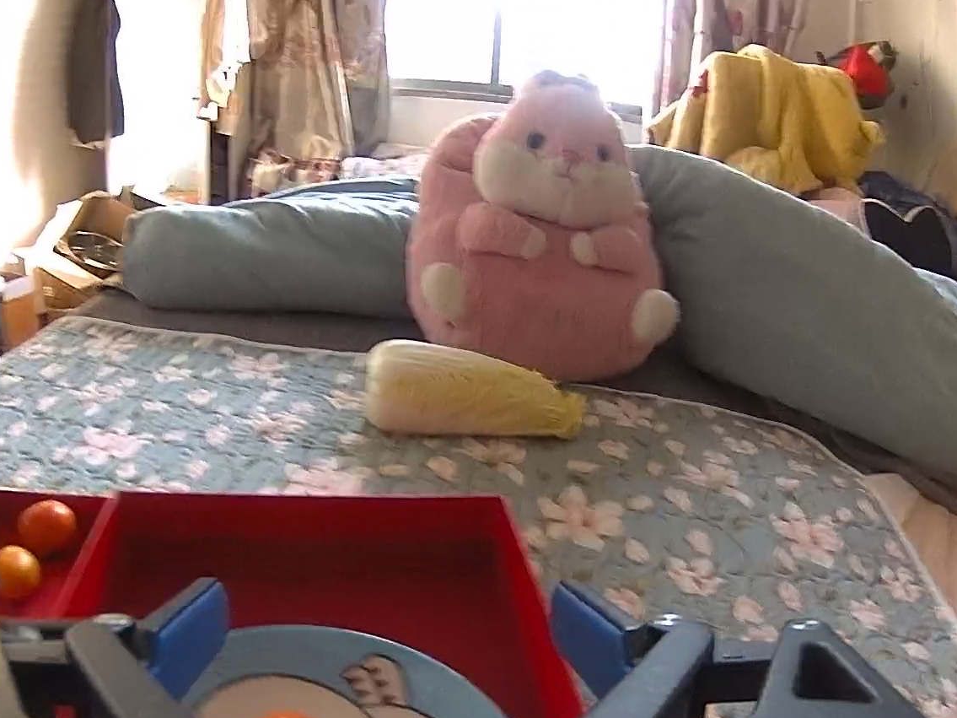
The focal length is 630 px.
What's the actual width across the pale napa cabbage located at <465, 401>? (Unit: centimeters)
Approximately 7.4 centimeters.
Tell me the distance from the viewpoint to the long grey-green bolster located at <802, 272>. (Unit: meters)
Approximately 0.621 meters.
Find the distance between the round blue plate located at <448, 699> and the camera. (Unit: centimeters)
Approximately 27.6 centimeters.
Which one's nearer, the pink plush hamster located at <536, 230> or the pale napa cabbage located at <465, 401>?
The pale napa cabbage.
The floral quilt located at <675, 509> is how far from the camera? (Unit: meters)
Approximately 0.469 meters.
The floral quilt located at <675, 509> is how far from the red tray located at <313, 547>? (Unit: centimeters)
Approximately 29.5 centimeters.
